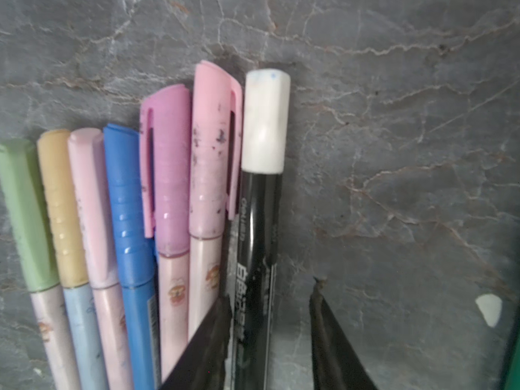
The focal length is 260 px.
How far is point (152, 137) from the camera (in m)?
0.094
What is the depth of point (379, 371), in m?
0.103
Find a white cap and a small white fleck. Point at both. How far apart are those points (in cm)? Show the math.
White cap: at (267, 91), depth ~ 8.3 cm
Small white fleck: at (487, 302), depth ~ 9.6 cm
Difference in the image plane ~ 10.8 cm
Depth difference = 9.6 - 8.3 = 1.3 cm
Distance = sqrt(difference in the image plane**2 + depth difference**2) = sqrt(10.8**2 + 1.3**2) = 10.9 cm
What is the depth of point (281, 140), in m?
0.085
